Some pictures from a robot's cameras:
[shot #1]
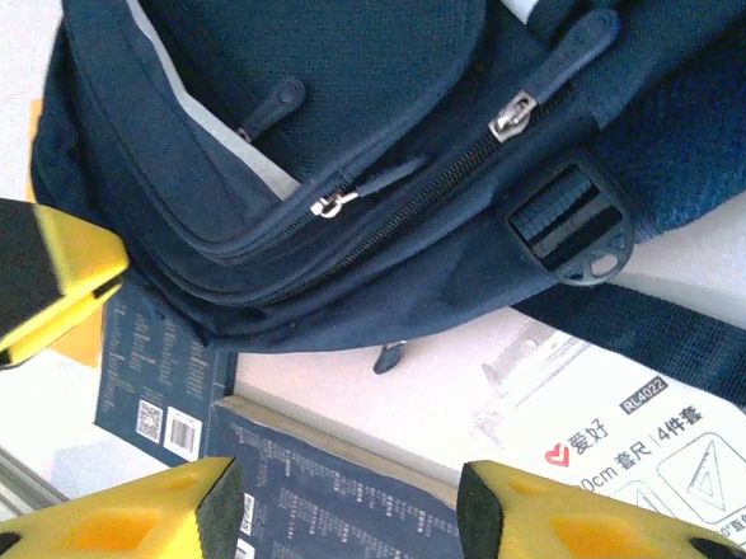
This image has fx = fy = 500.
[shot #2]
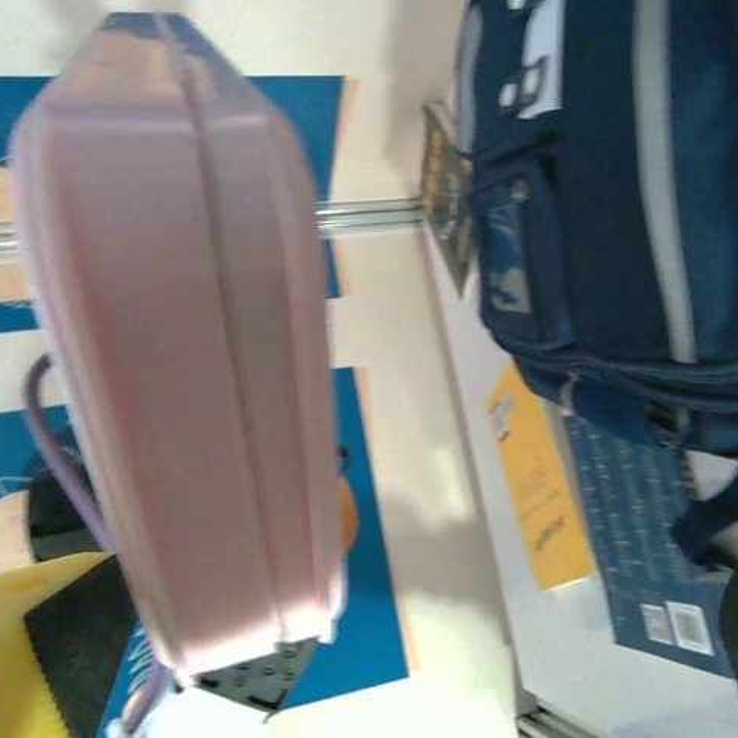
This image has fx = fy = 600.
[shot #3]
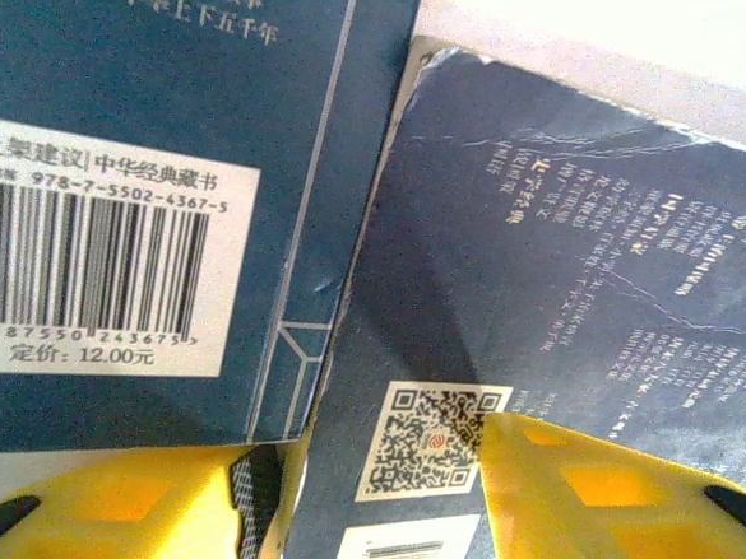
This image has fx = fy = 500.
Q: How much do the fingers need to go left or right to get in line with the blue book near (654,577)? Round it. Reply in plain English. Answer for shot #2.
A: With respect to the gripper tips, the lateral displacement of the blue book near (654,577) is 16 cm right.
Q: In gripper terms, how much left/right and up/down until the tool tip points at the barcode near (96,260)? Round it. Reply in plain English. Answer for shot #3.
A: Aligning the claw with the barcode near (96,260) in the tool frame takes 3 cm left and 5 cm up.
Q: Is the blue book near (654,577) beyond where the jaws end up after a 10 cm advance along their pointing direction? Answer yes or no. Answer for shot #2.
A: yes
